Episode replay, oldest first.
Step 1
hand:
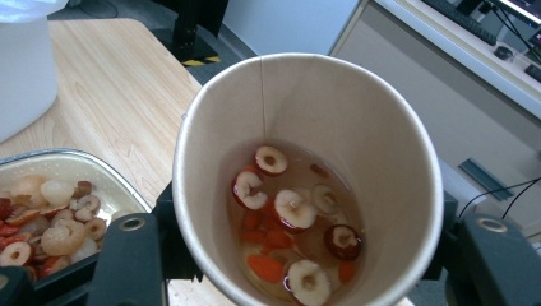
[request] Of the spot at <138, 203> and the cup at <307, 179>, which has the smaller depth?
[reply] the cup at <307, 179>
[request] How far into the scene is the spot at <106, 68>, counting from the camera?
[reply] 0.455 metres
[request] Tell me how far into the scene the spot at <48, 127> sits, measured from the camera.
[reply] 0.350 metres
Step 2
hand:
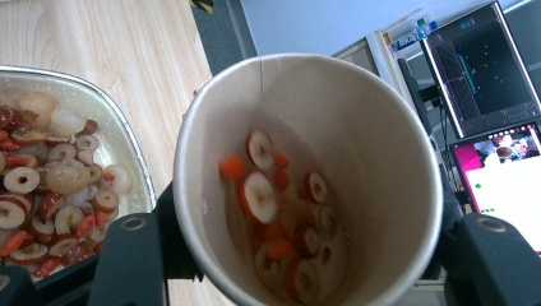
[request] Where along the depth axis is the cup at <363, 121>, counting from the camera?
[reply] 0.097 metres
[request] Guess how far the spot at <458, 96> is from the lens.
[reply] 1.489 metres
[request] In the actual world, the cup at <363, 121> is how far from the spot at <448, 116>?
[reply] 1.760 metres
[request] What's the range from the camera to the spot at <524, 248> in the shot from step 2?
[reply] 0.057 metres
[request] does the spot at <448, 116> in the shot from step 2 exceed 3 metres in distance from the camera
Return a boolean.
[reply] false
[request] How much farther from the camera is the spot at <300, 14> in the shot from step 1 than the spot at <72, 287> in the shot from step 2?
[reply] 1.399 metres
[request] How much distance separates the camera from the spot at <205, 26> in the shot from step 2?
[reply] 1.513 metres
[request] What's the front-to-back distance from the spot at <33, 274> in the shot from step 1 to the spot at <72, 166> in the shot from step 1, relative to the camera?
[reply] 0.055 metres
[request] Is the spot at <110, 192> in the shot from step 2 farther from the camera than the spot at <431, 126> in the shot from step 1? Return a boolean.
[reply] false
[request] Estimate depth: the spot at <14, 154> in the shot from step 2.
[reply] 0.160 metres
